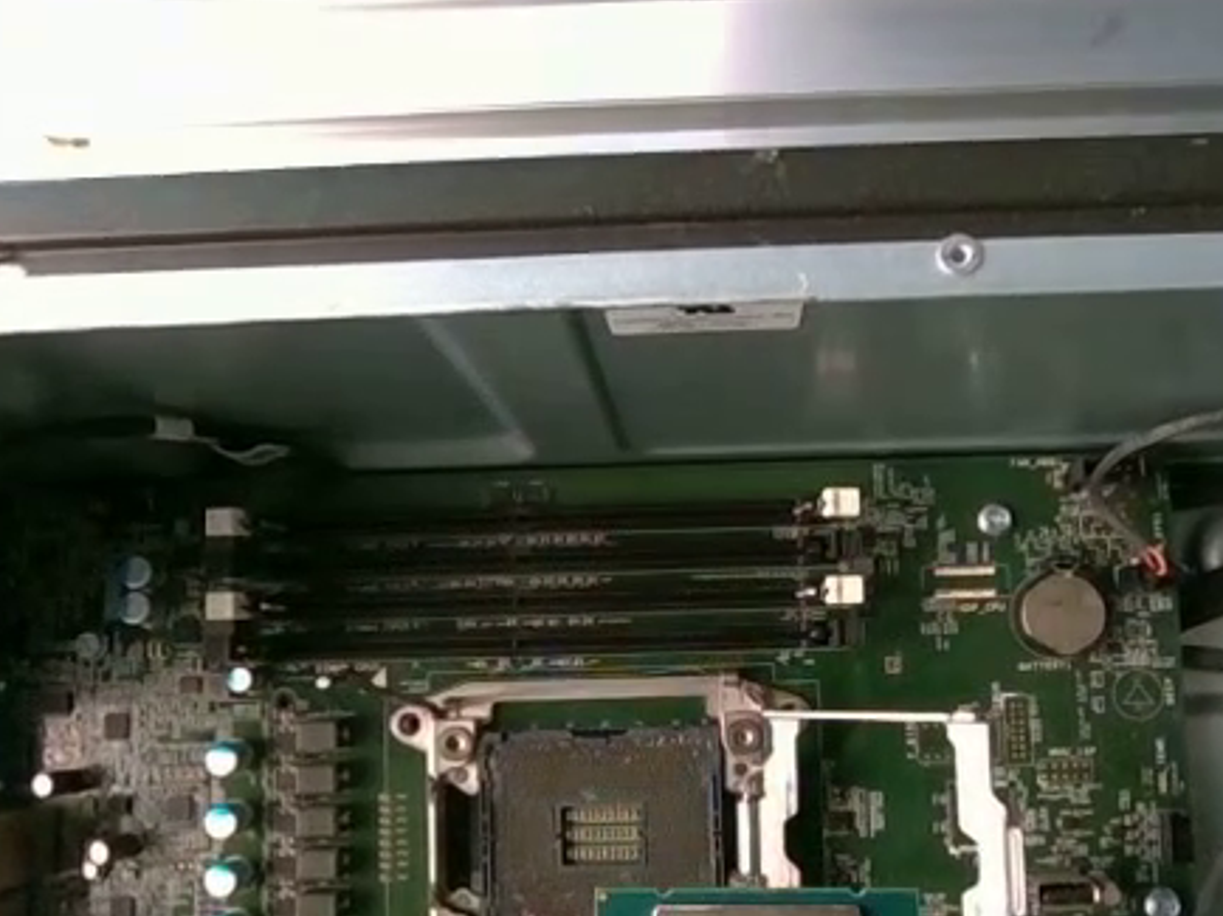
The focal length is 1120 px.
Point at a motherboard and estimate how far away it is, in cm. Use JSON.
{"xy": [350, 728], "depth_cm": 27.7}
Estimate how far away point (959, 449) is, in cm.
27.6
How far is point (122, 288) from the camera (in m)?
0.133
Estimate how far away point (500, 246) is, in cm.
13.4
